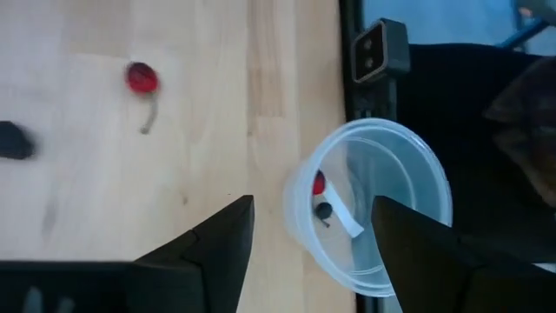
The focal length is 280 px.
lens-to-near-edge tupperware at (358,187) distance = 26.3cm
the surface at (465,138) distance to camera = 54.1cm
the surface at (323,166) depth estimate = 25.5cm
